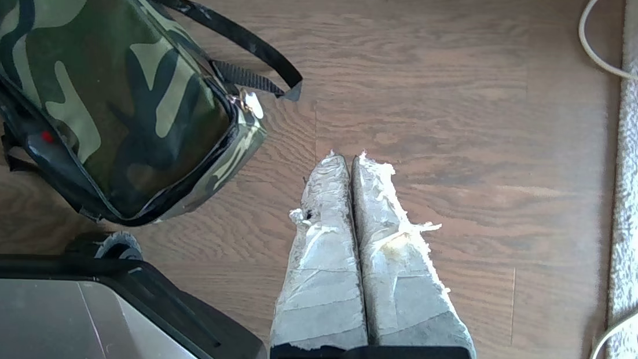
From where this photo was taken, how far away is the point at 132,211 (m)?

about 0.420 m

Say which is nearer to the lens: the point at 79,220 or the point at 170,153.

the point at 170,153

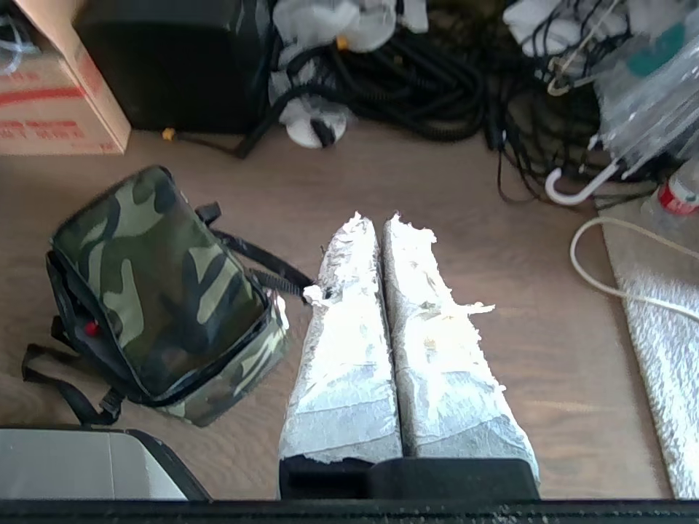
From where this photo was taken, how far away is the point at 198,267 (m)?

about 0.601 m

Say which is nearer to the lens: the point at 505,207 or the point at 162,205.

the point at 162,205

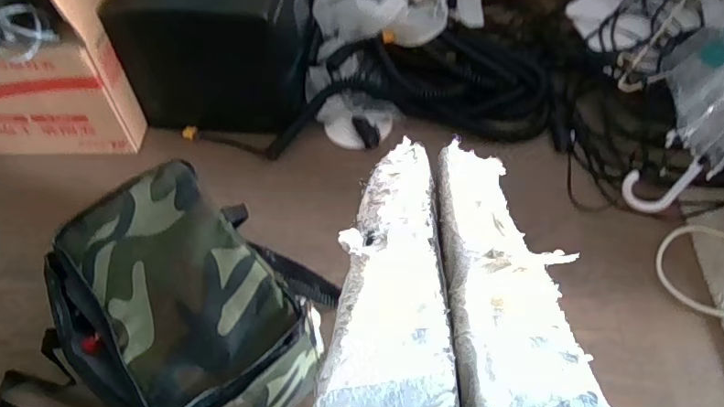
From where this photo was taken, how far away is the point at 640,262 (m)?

about 0.844 m

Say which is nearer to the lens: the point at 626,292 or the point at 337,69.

the point at 626,292

